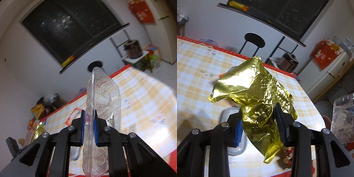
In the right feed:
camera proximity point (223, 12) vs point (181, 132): point (181, 132)
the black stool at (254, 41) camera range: 1008 millimeters
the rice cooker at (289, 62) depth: 1387 millimeters
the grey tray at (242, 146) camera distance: 251 millimeters
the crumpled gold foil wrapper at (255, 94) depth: 114 millimeters
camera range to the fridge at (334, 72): 1546 millimeters
